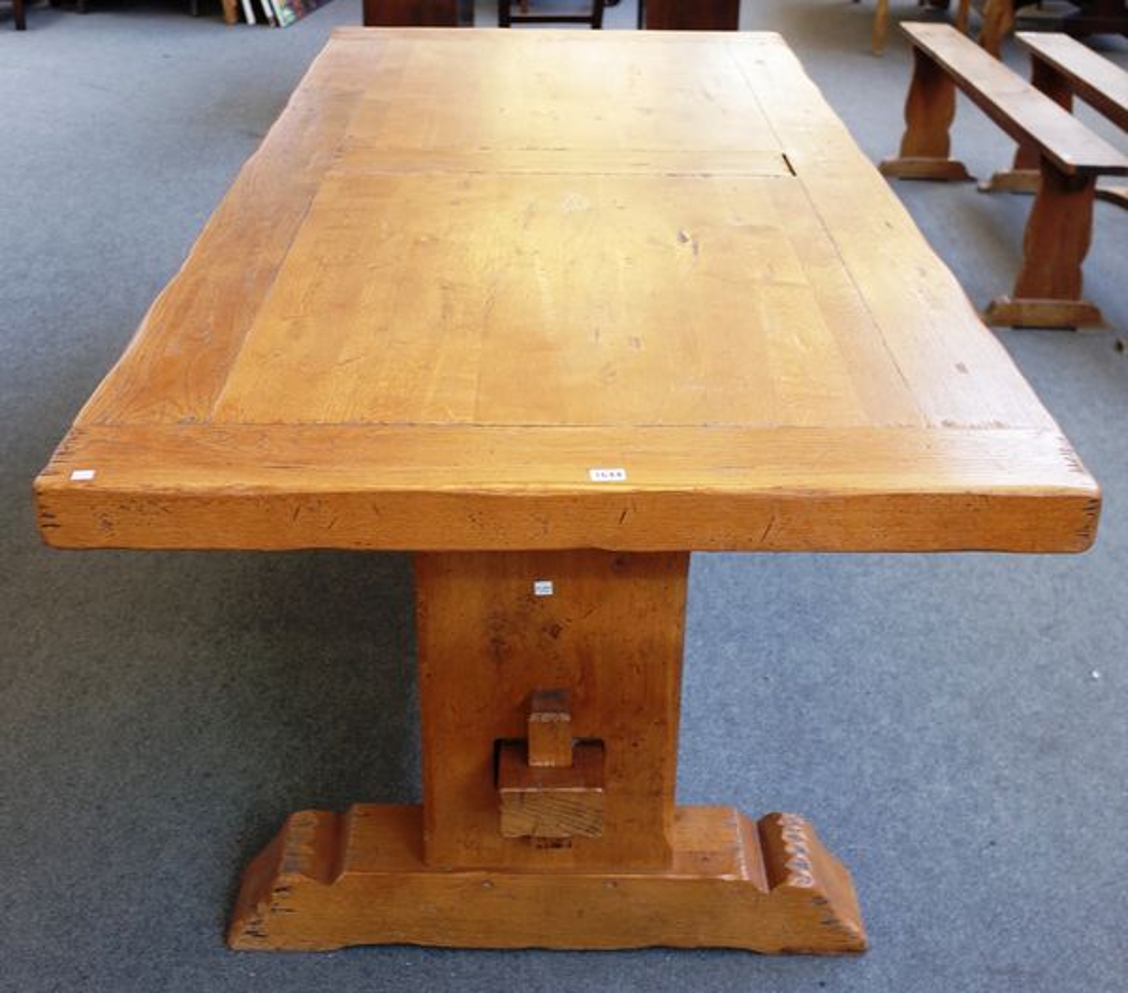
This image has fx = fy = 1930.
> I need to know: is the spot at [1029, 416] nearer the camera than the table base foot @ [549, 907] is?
Yes
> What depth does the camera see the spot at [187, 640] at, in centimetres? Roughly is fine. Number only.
246
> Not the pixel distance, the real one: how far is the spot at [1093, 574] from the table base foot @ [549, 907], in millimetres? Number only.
1021
